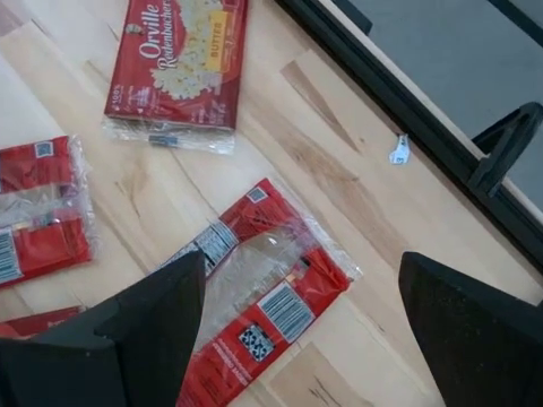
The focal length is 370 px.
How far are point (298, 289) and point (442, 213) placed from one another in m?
0.146

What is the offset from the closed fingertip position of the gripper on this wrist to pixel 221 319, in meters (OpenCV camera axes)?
(-0.046, 0.064, 0.151)

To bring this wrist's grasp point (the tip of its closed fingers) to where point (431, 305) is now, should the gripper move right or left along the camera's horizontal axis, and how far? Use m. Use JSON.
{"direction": "right", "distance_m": 0.030}

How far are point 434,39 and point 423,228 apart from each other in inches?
54.77

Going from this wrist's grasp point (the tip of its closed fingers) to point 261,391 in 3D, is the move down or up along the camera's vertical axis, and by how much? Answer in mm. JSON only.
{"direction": "down", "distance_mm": 117}

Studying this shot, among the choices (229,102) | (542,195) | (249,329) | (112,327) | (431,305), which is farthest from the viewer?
(542,195)

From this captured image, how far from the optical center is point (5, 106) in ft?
0.978

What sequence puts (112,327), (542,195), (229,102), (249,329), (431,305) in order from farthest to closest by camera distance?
(542,195) → (229,102) → (249,329) → (431,305) → (112,327)

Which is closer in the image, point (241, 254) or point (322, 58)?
point (241, 254)

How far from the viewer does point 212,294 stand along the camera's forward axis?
267mm

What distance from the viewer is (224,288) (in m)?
0.270

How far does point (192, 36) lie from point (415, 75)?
1.255m

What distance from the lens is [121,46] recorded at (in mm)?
308

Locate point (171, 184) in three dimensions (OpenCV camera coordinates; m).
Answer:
(-0.081, -0.015, 0.295)

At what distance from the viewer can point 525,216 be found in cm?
30.4

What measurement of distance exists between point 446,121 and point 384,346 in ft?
0.680

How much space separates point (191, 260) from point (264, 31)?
0.994 feet

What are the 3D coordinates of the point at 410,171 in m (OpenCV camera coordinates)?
(0.121, -0.028, 0.320)

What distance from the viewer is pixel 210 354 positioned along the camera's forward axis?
0.253m

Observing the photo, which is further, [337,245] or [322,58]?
[322,58]

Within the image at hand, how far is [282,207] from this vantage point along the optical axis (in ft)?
0.937

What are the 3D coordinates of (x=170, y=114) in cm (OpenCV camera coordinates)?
(-8.4, -7.3, 30.1)

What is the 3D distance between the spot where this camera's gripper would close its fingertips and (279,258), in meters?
0.168

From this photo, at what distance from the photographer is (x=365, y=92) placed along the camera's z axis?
336 millimetres

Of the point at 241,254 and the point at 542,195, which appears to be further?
the point at 542,195

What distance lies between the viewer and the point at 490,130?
36.3cm

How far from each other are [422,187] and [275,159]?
0.130 meters
